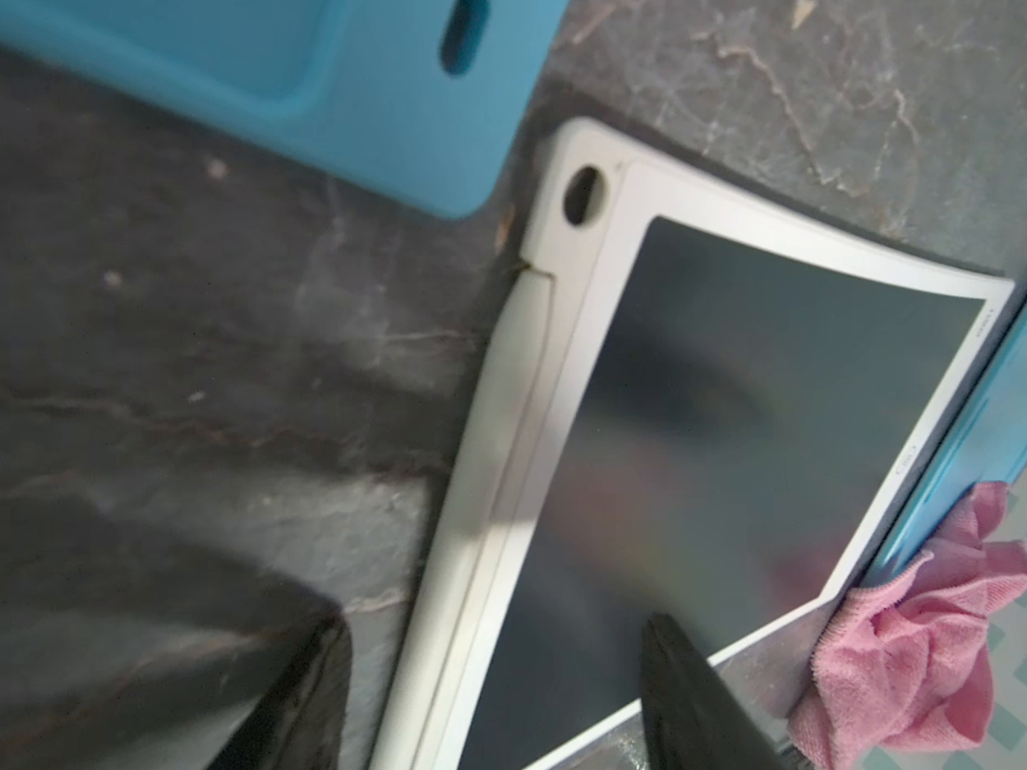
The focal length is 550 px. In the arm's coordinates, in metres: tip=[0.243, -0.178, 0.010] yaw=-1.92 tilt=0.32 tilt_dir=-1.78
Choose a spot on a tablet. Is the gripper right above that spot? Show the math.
Tablet: at (743, 308)
Going straight down, the gripper lands at: (485, 643)
Error right in the image ≈ 0.055 m
Error up in the image ≈ 0.048 m
Image right, in the arm's axes = (cos(yaw), sin(yaw)) = (cos(-1.92), sin(-1.92)) = (-0.342, -0.940)
Image up, in the arm's axes = (-sin(yaw), cos(yaw)) = (0.940, -0.342)
Move = error right * image right + error up * image up = 0.055 * (-0.342, -0.940) + 0.048 * (0.940, -0.342) = (0.026, -0.068) m
New position = tip + move = (0.243, -0.178) + (0.026, -0.068) = (0.269, -0.246) m
Length of the move = sqrt(0.026^2 + (-0.068)^2) = 0.073 m
Lined up (within 0.02 m)? 0.073 >= 0.02, so no
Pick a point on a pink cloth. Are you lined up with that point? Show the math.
Pink cloth: at (903, 678)
Going straight down, the gripper lands at: (485, 643)
Error right in the image ≈ 0.241 m
Error up in the image ≈ -0.178 m
Image right, in the arm's axes = (cos(yaw), sin(yaw)) = (cos(-1.92), sin(-1.92)) = (-0.342, -0.940)
Image up, in the arm's axes = (-sin(yaw), cos(yaw)) = (0.940, -0.342)
Move = error right * image right + error up * image up = 0.241 * (-0.342, -0.940) + (-0.178) * (0.940, -0.342) = (-0.250, -0.166) m
New position = tip + move = (0.243, -0.178) + (-0.250, -0.166) = (-0.007, -0.344) m
Length of the move = sqrt((-0.250)^2 + (-0.166)^2) = 0.300 m
Lined up (within 0.02 m)? 0.300 >= 0.02, so no
